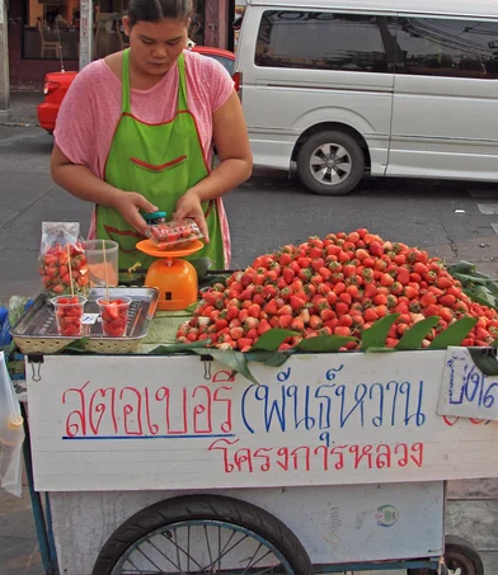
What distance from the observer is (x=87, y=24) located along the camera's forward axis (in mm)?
17953

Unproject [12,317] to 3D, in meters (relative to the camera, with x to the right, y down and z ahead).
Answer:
(-0.72, 0.09, 2.71)

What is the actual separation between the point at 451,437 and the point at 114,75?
67.1 inches

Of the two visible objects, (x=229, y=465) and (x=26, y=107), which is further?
(x=26, y=107)

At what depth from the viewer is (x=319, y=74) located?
407 inches

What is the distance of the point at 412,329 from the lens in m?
2.46

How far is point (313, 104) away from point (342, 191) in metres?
1.10

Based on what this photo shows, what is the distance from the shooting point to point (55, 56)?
24.6 metres

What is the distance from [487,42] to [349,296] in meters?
8.43

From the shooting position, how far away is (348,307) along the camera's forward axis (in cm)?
265

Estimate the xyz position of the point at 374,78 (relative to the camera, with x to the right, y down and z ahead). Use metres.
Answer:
(1.44, -2.41, 10.27)

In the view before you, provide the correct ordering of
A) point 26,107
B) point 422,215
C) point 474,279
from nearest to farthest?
1. point 474,279
2. point 422,215
3. point 26,107

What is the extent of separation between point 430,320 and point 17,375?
120 cm

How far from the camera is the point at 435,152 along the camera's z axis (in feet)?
34.1

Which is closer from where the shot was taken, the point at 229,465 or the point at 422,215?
the point at 229,465

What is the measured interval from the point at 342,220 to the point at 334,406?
7211mm

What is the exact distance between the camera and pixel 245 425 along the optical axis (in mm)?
2514

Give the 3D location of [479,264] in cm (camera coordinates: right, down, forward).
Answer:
(209, -21, 799)

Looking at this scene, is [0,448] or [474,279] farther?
[474,279]

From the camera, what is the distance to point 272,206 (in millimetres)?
10184

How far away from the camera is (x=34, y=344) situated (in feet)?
7.93

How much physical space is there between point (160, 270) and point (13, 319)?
54cm

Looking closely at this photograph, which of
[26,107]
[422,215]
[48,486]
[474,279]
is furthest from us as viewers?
[26,107]
